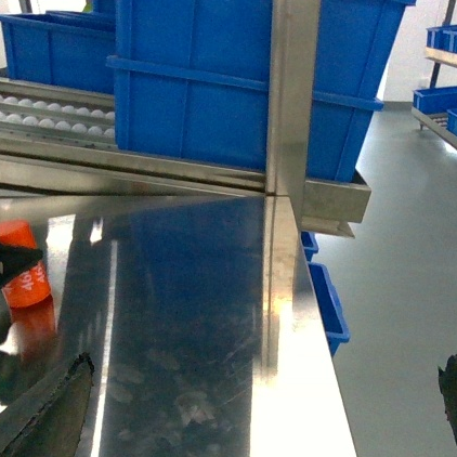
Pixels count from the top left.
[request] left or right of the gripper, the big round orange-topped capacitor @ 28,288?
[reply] left
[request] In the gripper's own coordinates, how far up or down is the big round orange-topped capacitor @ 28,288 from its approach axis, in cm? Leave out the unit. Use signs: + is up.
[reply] -17.3
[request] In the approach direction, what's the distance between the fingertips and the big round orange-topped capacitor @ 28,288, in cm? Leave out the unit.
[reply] 29.7
